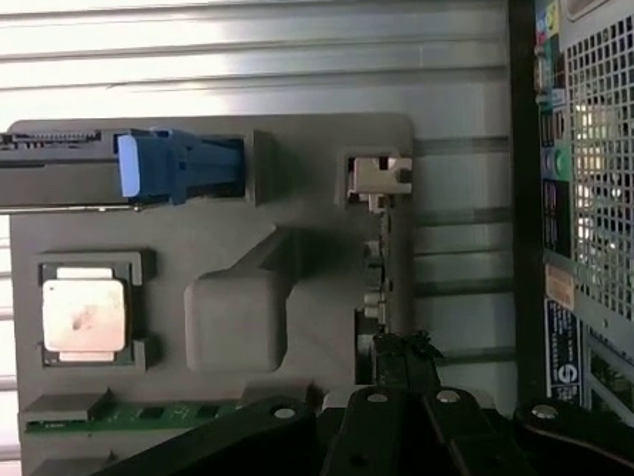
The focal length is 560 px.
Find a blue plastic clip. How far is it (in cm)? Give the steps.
Position in the image: (180, 167)
Opposite edges: (180, 131), (180, 203)
Size in pixels = 203 − 131 = 72 px
Actual size ≈ 2.3 cm
Depth = focal length × actual size ÷ size in pixels = 560 × 2.3 ÷ 72 = 17.9 cm
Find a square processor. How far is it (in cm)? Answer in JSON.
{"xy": [81, 315], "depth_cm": 28.8}
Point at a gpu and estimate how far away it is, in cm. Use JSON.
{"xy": [375, 288], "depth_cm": 23.7}
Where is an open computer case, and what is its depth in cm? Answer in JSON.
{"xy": [621, 160], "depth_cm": 20.7}
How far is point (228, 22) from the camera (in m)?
0.31
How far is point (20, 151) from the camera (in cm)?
15.4
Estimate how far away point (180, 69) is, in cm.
30.9
